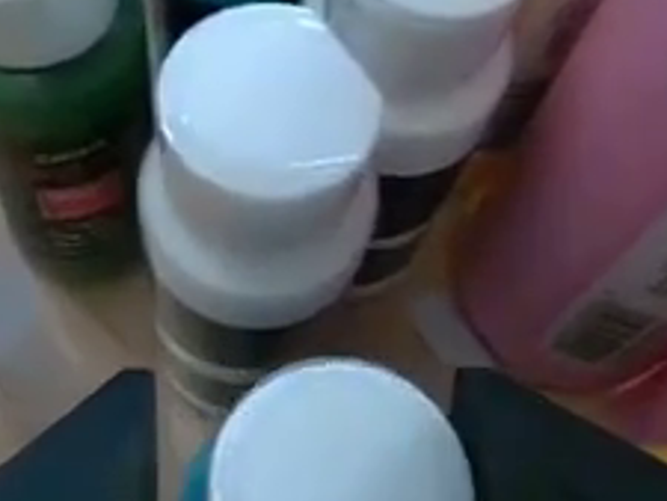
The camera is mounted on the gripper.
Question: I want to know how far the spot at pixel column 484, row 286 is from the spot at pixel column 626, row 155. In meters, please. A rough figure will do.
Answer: Roughly 0.06 meters

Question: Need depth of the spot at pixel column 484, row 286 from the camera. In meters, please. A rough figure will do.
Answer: Roughly 0.20 meters

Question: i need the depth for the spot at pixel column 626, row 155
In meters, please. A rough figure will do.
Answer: Roughly 0.14 meters

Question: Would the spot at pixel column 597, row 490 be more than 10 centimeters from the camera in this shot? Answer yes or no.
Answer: No

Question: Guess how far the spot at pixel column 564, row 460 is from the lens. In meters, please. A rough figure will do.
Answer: Roughly 0.08 meters

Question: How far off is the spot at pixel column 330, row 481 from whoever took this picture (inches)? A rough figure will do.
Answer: Roughly 4 inches

